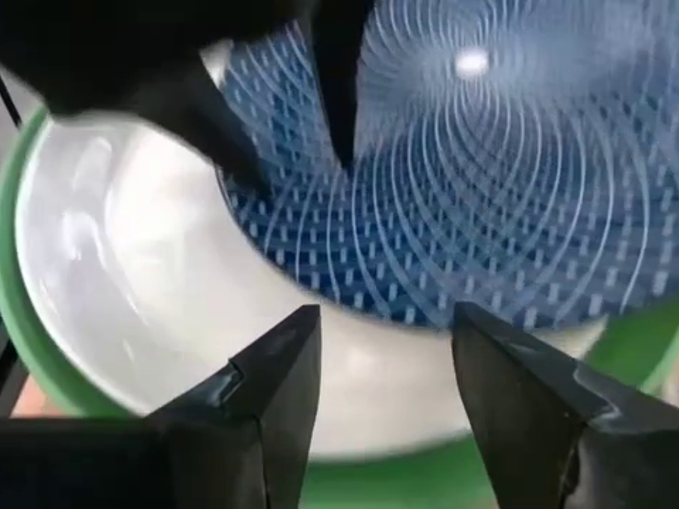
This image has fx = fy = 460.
After the wrist spins the camera 360 degrees about its viewing axis, where does the green plate at (12,269) appear, left or right?
Answer: left
Is the green plate at (12,269) neither right of the centre nor in the exact middle of the photo?
Answer: yes
